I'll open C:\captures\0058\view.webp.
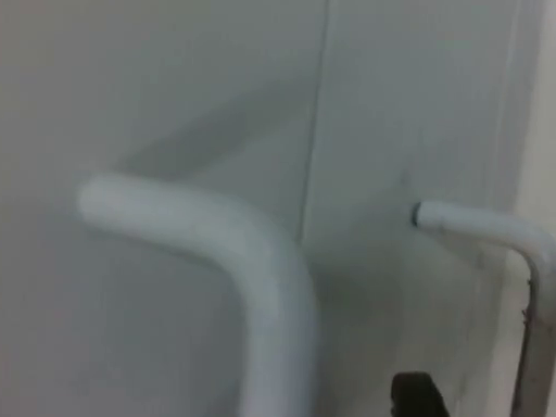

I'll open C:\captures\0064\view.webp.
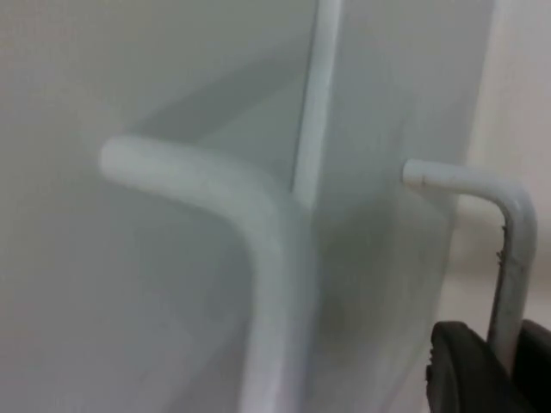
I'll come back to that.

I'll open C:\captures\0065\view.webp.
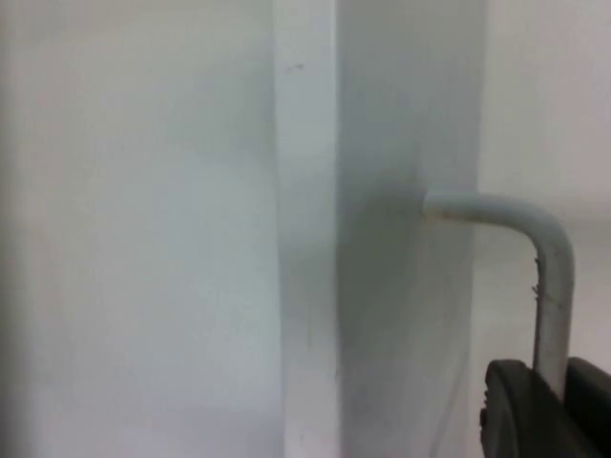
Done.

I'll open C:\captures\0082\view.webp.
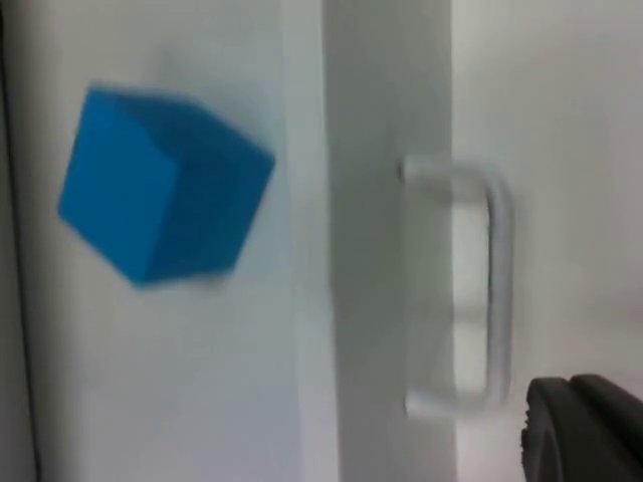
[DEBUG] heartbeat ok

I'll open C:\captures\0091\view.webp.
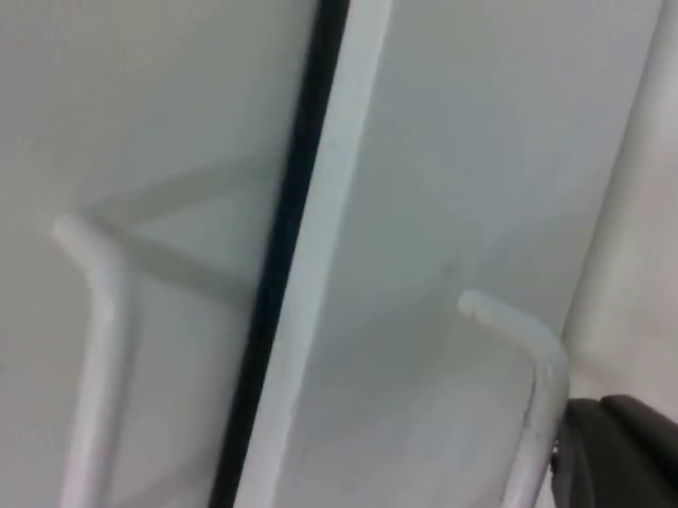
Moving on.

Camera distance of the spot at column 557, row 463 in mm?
About 117 mm.
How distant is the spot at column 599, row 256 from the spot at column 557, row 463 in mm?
About 80 mm.
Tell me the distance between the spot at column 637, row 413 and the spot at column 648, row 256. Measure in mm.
About 73 mm.
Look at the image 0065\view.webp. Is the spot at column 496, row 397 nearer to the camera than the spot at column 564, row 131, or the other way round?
The spot at column 496, row 397.
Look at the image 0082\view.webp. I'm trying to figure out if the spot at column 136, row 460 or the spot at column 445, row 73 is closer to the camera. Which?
The spot at column 445, row 73.
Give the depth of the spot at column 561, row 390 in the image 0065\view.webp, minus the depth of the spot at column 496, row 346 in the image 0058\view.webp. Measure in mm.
-77 mm.
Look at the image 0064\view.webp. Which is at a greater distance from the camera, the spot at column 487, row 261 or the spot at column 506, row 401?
The spot at column 487, row 261.
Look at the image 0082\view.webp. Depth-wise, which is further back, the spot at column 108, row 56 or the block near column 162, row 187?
The spot at column 108, row 56.
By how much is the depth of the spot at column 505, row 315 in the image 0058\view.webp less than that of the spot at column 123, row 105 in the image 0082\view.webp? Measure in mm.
29 mm.
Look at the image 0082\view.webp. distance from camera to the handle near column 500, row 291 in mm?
About 190 mm.
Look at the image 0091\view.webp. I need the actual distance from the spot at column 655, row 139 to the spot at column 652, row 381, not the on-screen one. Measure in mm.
About 62 mm.
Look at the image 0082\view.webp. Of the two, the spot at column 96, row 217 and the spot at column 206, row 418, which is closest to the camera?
The spot at column 96, row 217.
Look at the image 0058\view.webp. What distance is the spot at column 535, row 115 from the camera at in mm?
About 172 mm.
